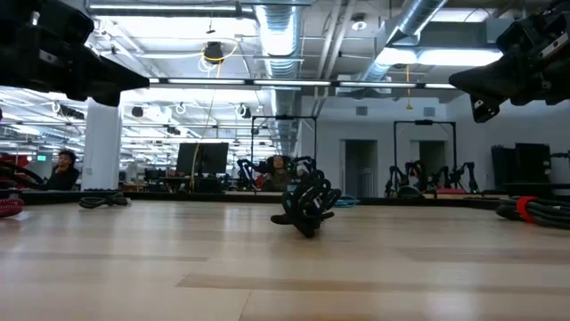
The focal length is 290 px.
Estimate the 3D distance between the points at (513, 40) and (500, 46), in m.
0.02
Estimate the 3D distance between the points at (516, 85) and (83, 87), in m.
0.53
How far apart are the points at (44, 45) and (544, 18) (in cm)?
58.4
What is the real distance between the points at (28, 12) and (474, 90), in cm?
59.1
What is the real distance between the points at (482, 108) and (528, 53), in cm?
12.4
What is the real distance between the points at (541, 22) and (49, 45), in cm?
59.9
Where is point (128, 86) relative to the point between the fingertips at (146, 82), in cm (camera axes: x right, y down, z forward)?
-1.8, 0.9, -1.1
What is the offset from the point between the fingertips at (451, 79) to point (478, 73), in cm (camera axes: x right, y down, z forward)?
2.5, -0.4, -1.5
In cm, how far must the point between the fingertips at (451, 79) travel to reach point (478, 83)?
3.1
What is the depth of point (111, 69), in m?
0.37
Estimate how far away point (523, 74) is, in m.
0.34
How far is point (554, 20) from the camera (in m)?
0.31
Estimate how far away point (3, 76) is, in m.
0.35
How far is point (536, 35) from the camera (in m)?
0.37
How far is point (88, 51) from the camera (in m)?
0.35
